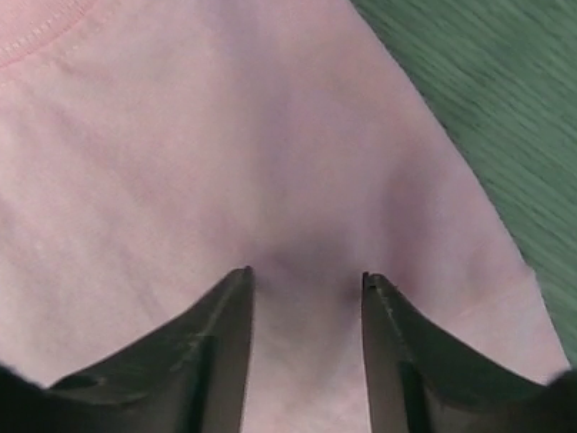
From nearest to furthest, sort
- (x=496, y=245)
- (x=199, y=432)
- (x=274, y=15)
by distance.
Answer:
1. (x=199, y=432)
2. (x=274, y=15)
3. (x=496, y=245)

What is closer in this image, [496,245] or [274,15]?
[274,15]

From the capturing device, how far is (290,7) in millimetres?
134

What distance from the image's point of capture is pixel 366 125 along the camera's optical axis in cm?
14.2

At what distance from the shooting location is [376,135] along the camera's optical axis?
0.143 m

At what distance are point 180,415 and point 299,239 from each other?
83 millimetres

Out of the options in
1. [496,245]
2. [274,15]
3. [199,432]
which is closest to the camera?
[199,432]

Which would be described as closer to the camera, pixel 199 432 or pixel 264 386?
pixel 199 432

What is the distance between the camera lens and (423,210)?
0.491 ft

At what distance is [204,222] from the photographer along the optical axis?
0.151 metres

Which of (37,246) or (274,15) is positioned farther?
(37,246)

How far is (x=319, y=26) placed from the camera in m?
0.137

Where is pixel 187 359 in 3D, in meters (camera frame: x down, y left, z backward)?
(0.022, 0.015, -0.085)

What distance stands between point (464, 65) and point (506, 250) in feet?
0.174

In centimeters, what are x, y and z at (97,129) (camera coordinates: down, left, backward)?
(-2.2, 4.8, -14.4)

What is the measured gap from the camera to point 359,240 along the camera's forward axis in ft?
0.497

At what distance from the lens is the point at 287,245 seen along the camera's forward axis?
0.153m

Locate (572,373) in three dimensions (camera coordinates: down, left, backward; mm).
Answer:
(10, -19, -36)

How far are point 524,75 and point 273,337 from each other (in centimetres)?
9.9

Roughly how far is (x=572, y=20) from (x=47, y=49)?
132mm

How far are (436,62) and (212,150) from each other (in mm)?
62

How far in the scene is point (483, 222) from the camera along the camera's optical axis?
152 mm

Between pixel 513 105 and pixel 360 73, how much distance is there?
0.043 m
